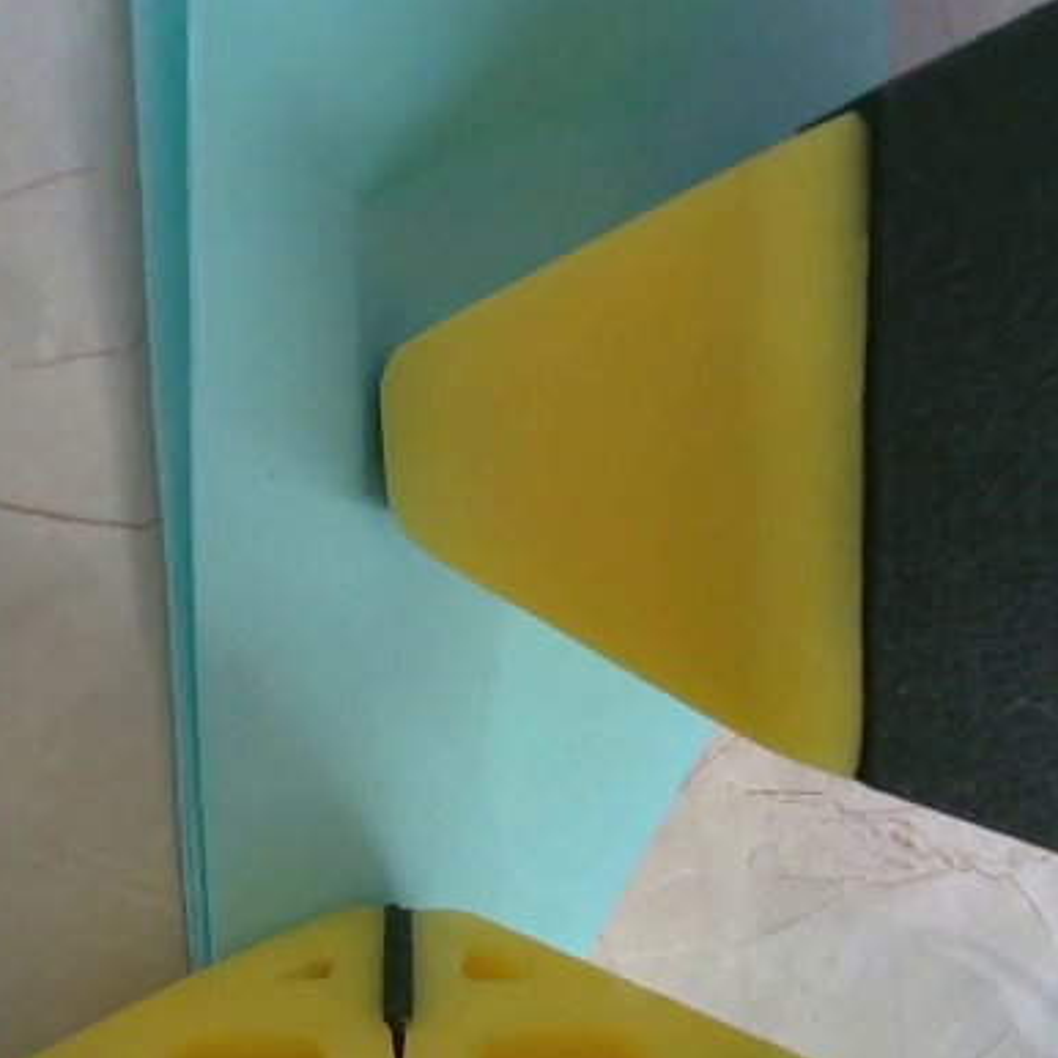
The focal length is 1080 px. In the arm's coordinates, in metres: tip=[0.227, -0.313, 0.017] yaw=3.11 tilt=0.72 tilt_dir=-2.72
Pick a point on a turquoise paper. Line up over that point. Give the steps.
Turquoise paper: pixel (401, 102)
Where the gripper would land: (375, 957)
Offset right in the picture ~ 0.002 m
Offset up in the picture ~ 0.072 m
Picture right, in the arm's axes = (cos(yaw), sin(yaw)) = (cos(3.11), sin(3.11)) = (-1.000, 0.032)
Picture up, in the arm's axes = (-sin(yaw), cos(yaw)) = (-0.032, -1.000)
Move = offset right * picture right + offset up * picture up = 0.002 * (-1.000, 0.032) + 0.072 * (-0.032, -1.000) = (-0.004, -0.072) m
Goal = tip + move = (0.227, -0.313) + (-0.004, -0.072) = (0.223, -0.385) m
Length of the move = sqrt((-0.004)**2 + (-0.072)**2) = 0.072 m
Already lined up (within 0.02 m)? 0.072 >= 0.02, so no
